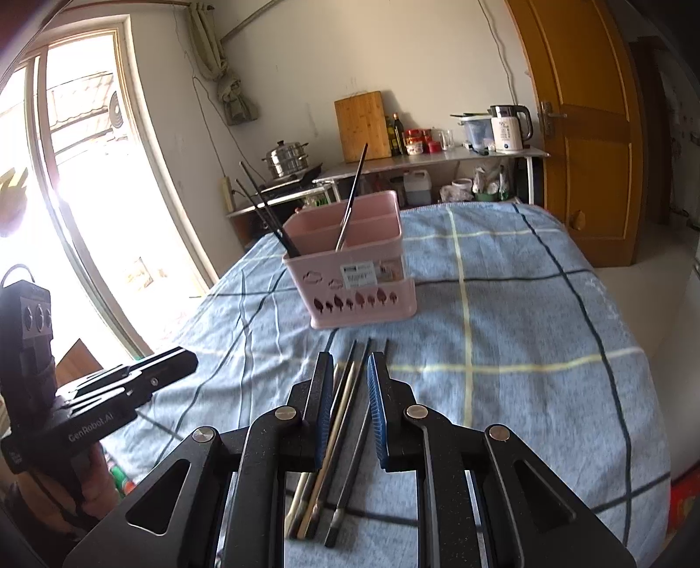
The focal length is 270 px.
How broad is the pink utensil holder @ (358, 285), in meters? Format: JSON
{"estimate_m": 0.137}
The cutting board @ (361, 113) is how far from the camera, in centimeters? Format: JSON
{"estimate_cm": 137.2}
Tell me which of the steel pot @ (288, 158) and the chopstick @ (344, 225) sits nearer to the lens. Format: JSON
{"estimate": "chopstick"}
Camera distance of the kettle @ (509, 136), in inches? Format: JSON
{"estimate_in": 35.3}
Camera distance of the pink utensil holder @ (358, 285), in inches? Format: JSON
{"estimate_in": 12.7}
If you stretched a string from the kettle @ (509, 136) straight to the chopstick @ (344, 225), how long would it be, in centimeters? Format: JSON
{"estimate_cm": 111.7}
